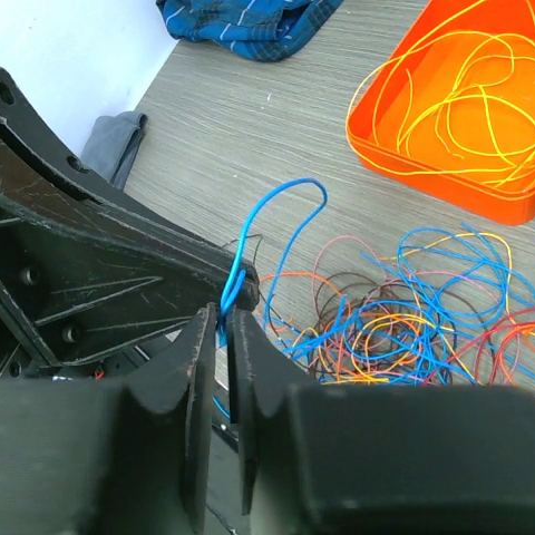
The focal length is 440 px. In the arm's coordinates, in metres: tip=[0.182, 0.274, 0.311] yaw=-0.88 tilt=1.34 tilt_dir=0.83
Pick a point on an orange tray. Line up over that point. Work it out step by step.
Orange tray: at (513, 203)
Spot straight below the gripper: (397, 407)
Error right in the picture: about 0.121 m
Error up in the picture: about 0.144 m
Picture right, in the arm's axes = (cos(yaw), sin(yaw)) = (cos(-0.88), sin(-0.88)) = (0.637, -0.771)
Picture up, in the arm's axes = (-sin(yaw), cos(yaw)) = (0.771, 0.637)
Move = error right * picture right + error up * picture up = 0.121 * (0.637, -0.771) + 0.144 * (0.771, 0.637) = (0.188, -0.002) m
Target = tip + move = (0.182, 0.274) + (0.188, -0.002) = (0.370, 0.272) m
Distance to move = sqrt(0.188^2 + (-0.002)^2) = 0.188 m
Lined up already (within 0.02 m)? 0.188 >= 0.02, so no
